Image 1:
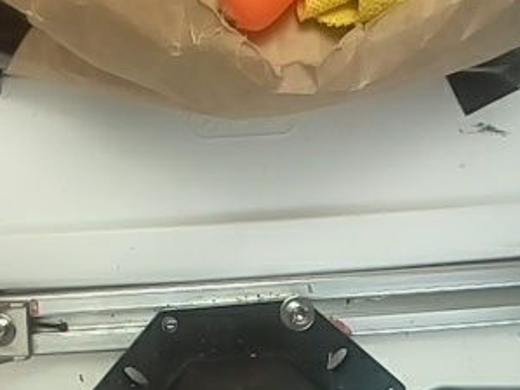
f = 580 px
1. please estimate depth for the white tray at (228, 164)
276 millimeters
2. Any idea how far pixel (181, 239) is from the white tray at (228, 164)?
42 millimeters
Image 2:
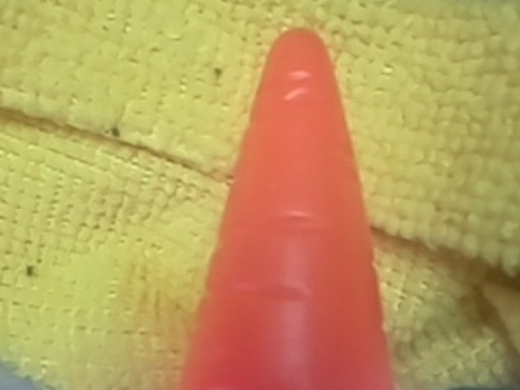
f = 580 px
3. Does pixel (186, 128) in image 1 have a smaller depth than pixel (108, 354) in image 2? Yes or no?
No
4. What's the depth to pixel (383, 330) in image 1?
281 millimeters
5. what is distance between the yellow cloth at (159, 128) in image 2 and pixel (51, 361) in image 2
34 millimeters
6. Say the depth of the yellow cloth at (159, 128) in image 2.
75 millimeters
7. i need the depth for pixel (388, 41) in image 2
81 millimeters
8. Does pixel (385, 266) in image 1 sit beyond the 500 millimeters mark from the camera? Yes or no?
No
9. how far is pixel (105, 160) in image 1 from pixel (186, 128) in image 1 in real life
42 millimeters
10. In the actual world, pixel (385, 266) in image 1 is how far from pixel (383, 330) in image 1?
30 millimeters
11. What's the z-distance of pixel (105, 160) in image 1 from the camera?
270 millimeters
